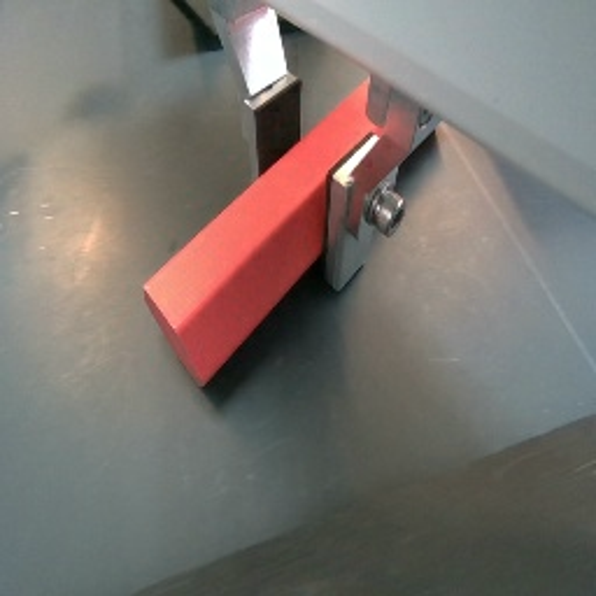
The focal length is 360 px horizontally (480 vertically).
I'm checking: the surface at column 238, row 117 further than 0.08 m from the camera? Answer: yes
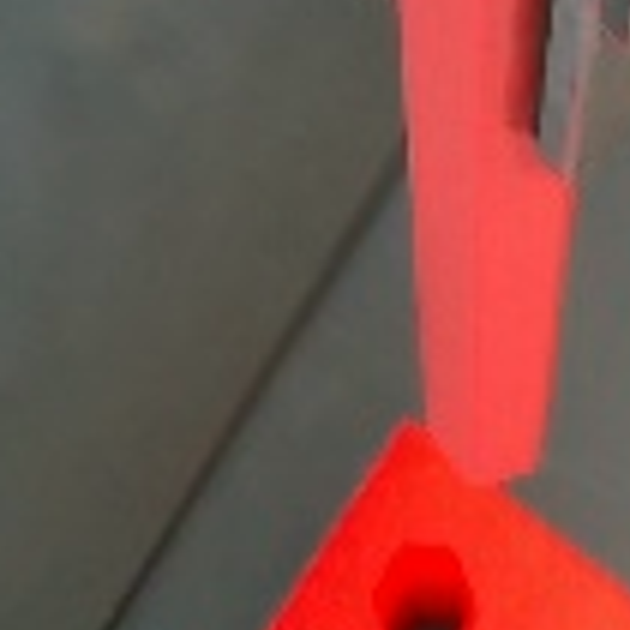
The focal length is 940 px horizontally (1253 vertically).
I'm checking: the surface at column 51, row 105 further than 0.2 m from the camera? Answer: yes
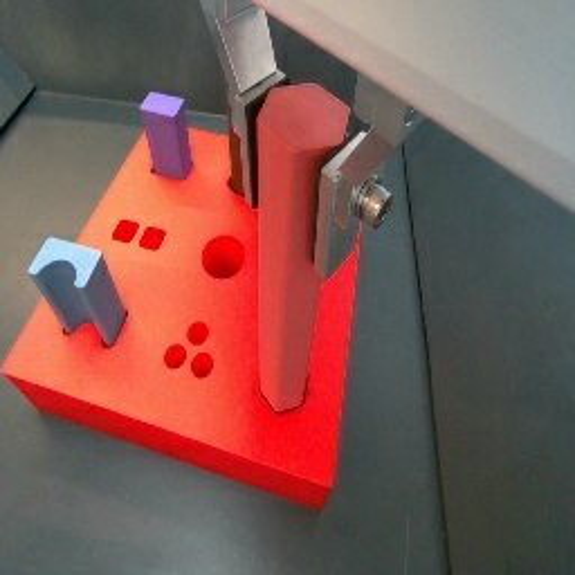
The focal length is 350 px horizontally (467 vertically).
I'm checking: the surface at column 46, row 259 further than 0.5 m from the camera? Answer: no
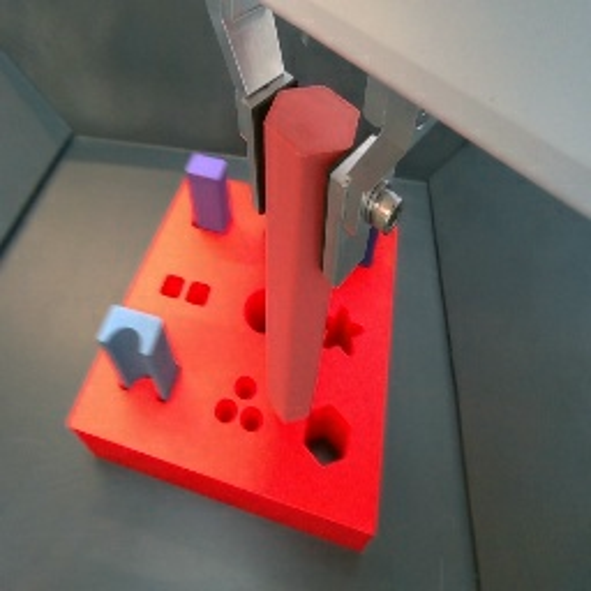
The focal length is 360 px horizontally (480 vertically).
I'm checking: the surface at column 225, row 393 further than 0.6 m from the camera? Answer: no
